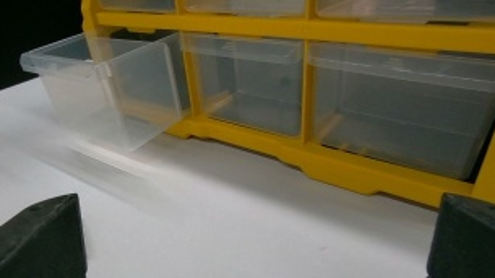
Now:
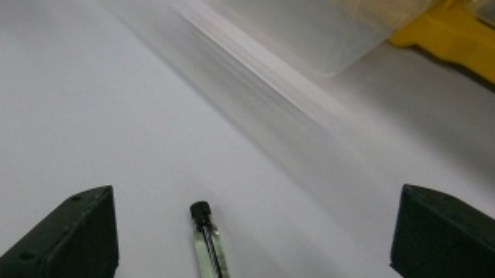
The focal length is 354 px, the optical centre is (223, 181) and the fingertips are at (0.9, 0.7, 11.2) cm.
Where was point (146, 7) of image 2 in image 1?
[52, 149]
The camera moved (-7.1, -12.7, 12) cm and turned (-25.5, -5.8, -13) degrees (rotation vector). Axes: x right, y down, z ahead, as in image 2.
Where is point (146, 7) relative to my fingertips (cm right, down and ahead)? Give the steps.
Match in image 1: (52, 149)
Lens distortion: small
With the camera's turn undone = (52, 149) rotated by (25.5, 5.8, 13) degrees = (101, -64)
Shift in y = -64 - 7 = -71 px
Pixels from centre = -64 - 181 = -245 px
Depth = (focal length * move down - pixels from centre * move ahead) / shift = (354 * (-12.7) - (-245) * 12) / (-71) = (-4495.8 - (-2940)) / (-71) = -1555.8 / (-71) = 21.9 cm
Right of the camera = (x - centre x) * depth / focal length = (146 - 223) * 21.9 / 354 = -4.8 cm
Down from the camera = (y - centre y) * depth / focal length = (7 - 181) * 21.9 / 354 = -10.8 cm
Offset = (right, down, depth) - fingertips = (-4.8, -10.8, 21.9) - (0.9, 0.7, 11.2) = (-5.7, -11.5, 10.7) cm
Between the fingers? no
